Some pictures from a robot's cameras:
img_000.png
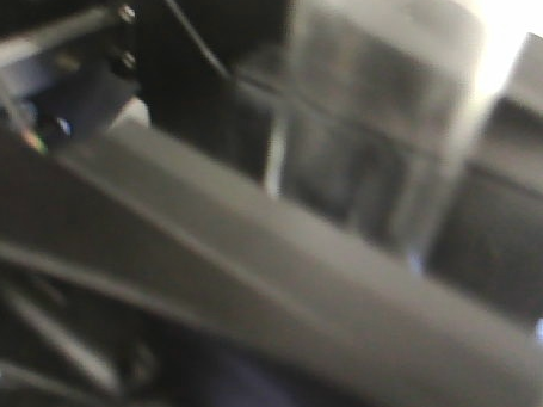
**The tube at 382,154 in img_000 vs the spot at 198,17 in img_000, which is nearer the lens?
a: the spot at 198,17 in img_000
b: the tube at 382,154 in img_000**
b

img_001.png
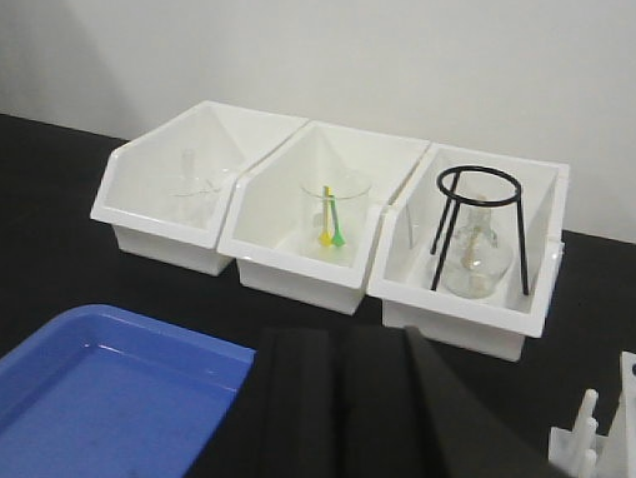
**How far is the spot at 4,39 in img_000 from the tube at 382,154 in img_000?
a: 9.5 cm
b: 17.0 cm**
a

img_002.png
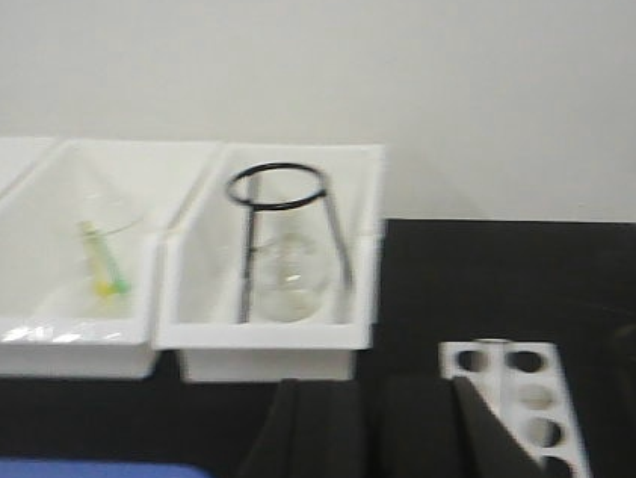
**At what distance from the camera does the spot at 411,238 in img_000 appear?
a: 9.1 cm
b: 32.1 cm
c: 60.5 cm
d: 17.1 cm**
a

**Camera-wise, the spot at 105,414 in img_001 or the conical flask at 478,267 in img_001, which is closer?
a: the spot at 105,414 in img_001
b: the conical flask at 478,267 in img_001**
a

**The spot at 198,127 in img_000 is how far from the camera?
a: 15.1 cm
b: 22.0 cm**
a

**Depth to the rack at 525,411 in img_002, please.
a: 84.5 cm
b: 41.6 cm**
b

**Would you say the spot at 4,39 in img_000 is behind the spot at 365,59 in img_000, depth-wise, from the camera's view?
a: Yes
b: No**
a

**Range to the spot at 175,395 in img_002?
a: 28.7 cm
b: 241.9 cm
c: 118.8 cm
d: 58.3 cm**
d

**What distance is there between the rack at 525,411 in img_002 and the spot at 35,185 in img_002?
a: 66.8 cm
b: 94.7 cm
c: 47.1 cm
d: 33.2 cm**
c

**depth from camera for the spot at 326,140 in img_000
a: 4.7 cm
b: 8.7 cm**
b

